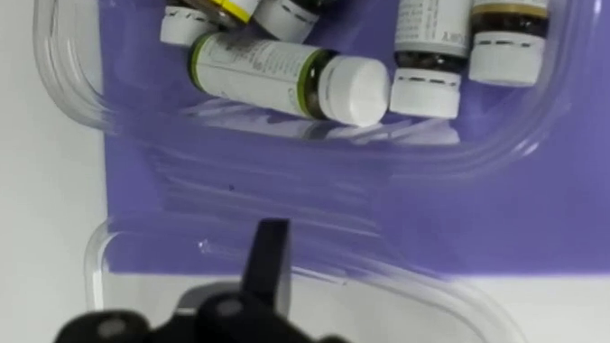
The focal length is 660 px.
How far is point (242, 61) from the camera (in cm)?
23.0
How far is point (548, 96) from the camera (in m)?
0.211
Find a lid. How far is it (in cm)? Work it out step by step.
Location: (427, 89)
Edges: (391, 90), (459, 96)
Size in pixels = sqrt((459 - 391)^2 + (96 - 90)^2) = 68 px
True size: about 2.1 cm
Distance from the camera = focal length * true size / size in pixels = 660 * 2.1 / 68 = 20.4 cm
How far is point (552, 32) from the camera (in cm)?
20.3
